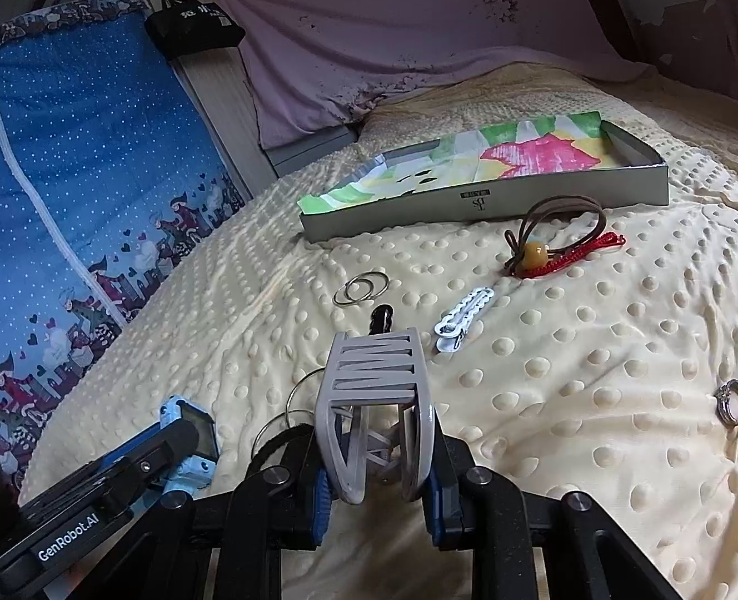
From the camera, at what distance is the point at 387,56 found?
1.24 m

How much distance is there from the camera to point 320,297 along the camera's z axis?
237 millimetres

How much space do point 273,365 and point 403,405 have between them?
0.14 metres

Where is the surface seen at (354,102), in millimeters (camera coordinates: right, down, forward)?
(-62, -828, 1257)

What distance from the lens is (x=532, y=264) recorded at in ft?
0.62

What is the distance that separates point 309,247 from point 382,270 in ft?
0.42

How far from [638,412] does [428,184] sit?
34.2 centimetres

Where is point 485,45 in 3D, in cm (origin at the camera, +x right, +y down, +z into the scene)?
(51.0, -114.4, 114.3)

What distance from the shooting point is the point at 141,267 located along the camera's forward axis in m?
0.82

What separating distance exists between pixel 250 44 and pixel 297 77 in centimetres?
39.5

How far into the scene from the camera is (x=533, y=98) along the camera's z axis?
0.69 meters

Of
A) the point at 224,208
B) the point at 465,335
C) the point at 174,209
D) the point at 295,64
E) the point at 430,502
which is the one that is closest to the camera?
the point at 430,502

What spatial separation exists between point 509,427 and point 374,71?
1.55 metres

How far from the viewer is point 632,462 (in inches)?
3.13

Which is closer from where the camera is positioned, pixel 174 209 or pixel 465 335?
pixel 465 335

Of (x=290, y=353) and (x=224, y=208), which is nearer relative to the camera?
(x=290, y=353)

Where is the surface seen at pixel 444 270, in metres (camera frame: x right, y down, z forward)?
(0.051, -0.020, 0.225)

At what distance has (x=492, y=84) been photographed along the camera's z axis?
990mm

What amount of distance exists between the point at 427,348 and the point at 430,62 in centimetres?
144.6

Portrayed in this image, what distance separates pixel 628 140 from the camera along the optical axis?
0.859ft

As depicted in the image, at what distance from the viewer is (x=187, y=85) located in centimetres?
107.7

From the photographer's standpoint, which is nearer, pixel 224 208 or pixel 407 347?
pixel 407 347

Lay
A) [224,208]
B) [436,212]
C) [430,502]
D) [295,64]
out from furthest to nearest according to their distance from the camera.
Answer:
[295,64] > [224,208] > [436,212] > [430,502]
